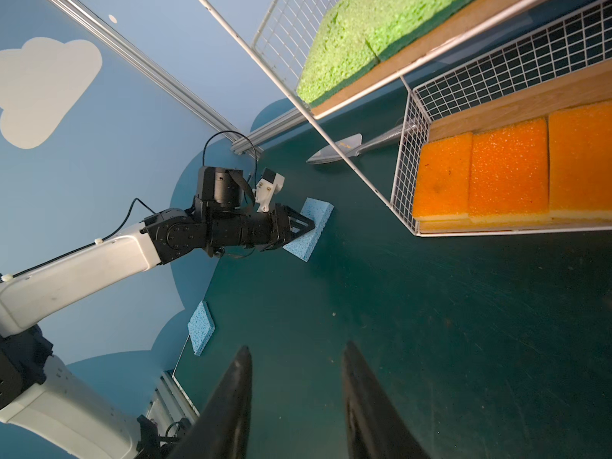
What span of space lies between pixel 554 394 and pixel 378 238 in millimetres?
241

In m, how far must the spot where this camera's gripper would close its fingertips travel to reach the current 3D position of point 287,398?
0.393

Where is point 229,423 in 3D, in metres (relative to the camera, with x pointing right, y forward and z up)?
(-0.022, 0.075, -0.050)

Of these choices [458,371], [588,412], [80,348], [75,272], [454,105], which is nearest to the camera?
[588,412]

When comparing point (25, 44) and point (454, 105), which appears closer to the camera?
point (454, 105)

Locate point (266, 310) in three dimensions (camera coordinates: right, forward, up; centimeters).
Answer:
(-8.5, 55.4, -15.8)

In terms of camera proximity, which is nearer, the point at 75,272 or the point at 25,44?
the point at 75,272

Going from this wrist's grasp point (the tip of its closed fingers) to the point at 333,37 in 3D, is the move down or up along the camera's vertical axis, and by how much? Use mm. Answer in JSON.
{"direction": "up", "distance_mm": 193}

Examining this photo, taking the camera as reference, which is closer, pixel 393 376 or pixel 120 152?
pixel 393 376

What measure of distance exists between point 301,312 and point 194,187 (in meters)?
0.560

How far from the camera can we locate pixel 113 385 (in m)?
0.686

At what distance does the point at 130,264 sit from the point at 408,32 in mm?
395

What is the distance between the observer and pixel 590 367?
0.237 metres

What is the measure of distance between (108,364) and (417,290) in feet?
2.574

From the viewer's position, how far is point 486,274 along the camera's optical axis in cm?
31.1

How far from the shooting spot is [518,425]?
0.830 ft

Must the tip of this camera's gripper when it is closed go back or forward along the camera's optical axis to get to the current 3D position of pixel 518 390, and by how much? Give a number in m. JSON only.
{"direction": "forward", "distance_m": 0.163}

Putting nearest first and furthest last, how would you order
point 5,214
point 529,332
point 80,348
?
point 529,332, point 5,214, point 80,348

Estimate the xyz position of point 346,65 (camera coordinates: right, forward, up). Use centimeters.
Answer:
(2.9, 18.3, 11.3)

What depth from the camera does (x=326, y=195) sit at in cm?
57.0

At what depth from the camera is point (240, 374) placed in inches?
3.46

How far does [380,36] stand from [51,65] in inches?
32.91

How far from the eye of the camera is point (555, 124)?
285 millimetres

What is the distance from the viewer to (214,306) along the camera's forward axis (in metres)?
0.717

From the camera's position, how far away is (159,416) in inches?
26.48

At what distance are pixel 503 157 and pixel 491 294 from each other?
150mm

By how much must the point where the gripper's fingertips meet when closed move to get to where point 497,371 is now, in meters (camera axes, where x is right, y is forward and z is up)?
(0.193, 0.177, -0.087)
